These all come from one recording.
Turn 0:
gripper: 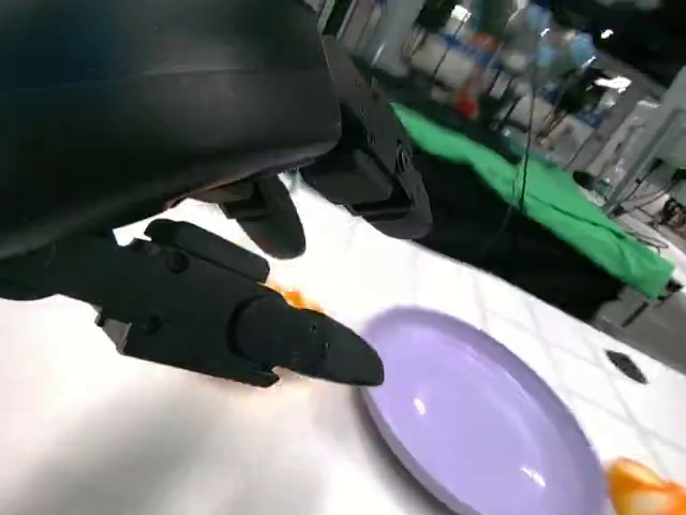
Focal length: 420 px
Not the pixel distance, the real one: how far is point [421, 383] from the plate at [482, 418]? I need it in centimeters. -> approximately 5.6 centimeters
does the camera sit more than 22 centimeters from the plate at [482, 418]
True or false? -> true
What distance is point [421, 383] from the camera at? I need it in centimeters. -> approximately 32.6 centimeters
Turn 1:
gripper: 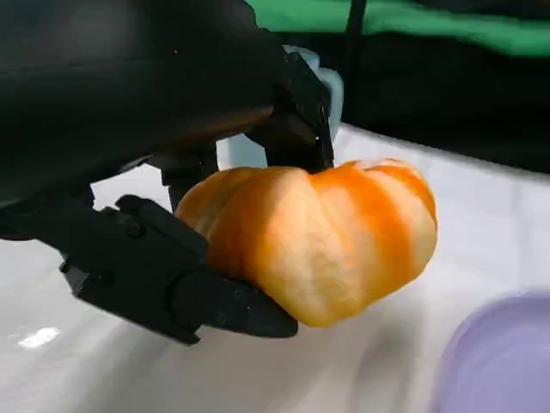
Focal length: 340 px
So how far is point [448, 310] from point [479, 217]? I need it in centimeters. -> approximately 10.9 centimeters
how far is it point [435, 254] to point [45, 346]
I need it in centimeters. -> approximately 23.2 centimeters
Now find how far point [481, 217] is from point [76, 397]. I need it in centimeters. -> approximately 28.4 centimeters
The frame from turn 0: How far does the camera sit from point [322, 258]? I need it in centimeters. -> approximately 40.9 centimeters
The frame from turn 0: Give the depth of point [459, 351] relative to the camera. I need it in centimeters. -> approximately 38.4 centimeters
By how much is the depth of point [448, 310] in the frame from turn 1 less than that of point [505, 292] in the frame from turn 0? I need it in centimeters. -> 37.3 centimeters
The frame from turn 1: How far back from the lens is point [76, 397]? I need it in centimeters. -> approximately 14.5 centimeters
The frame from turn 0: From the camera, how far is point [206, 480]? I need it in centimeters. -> approximately 19.8 centimeters
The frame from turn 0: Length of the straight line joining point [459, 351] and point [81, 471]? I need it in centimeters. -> approximately 29.8 centimeters
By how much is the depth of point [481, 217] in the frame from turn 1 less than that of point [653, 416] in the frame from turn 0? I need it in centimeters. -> 21.6 centimeters
